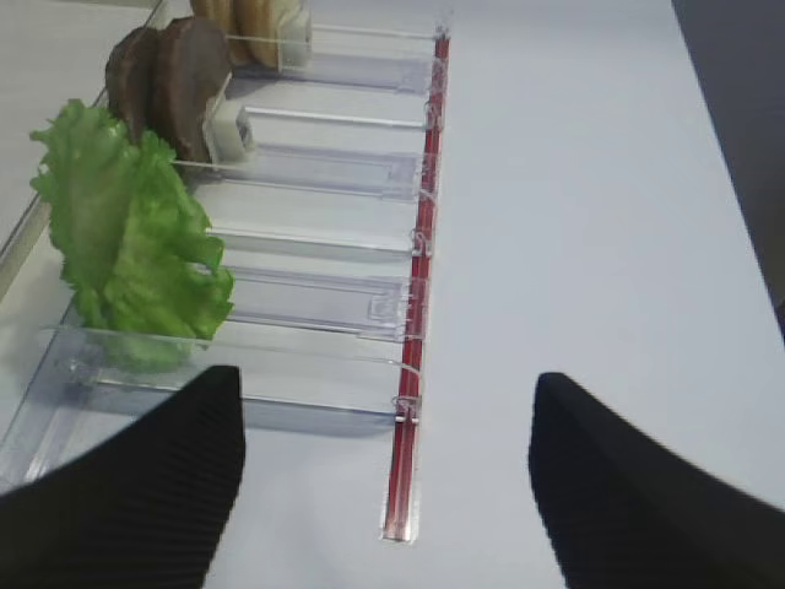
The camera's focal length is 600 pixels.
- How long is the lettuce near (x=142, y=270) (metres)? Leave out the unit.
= 0.113
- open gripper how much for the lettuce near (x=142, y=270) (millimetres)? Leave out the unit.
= 61
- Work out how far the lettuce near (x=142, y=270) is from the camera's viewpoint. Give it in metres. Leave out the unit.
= 0.280
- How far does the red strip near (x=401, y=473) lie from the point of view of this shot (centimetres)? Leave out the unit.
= 28.1
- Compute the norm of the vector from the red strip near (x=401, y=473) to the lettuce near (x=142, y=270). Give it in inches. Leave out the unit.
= 6.0
